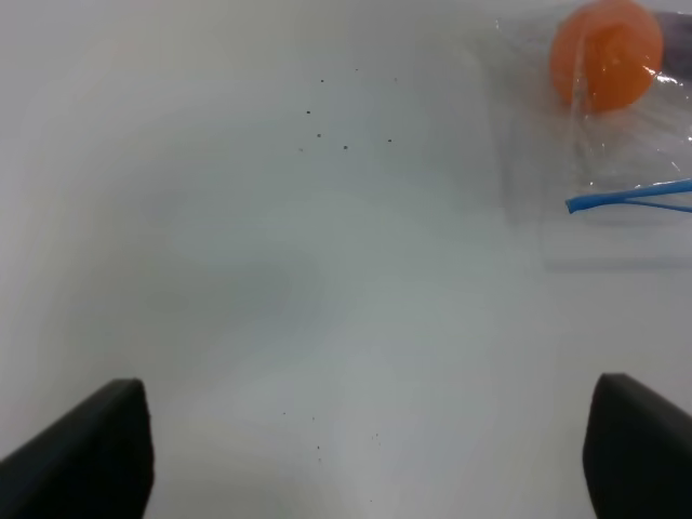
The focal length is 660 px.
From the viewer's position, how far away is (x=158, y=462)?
0.370m

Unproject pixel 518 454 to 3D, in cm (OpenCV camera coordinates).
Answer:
(9.4, 10.8, 35.9)

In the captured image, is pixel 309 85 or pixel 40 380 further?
pixel 309 85

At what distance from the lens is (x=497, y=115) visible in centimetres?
51.0

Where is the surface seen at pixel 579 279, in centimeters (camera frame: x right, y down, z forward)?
(15.2, 1.5, 42.9)

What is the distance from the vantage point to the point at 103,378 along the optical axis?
0.403 metres

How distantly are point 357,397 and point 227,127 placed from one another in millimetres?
233

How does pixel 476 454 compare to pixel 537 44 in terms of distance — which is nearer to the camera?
pixel 476 454

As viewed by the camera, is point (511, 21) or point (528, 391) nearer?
point (528, 391)

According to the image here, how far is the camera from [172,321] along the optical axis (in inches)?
16.62

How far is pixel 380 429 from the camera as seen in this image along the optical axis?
0.374m

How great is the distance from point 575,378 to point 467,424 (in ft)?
0.232

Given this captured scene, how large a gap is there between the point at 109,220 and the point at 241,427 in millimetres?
181

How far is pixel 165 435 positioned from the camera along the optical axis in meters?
0.380

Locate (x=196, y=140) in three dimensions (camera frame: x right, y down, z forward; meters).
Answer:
(-0.111, -0.087, 0.494)

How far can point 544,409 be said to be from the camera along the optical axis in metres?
0.375

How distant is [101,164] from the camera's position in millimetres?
484

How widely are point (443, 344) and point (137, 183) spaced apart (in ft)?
0.805

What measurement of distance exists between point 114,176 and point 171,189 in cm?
4.5

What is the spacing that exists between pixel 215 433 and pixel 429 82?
315mm

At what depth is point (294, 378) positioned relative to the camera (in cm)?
39.7
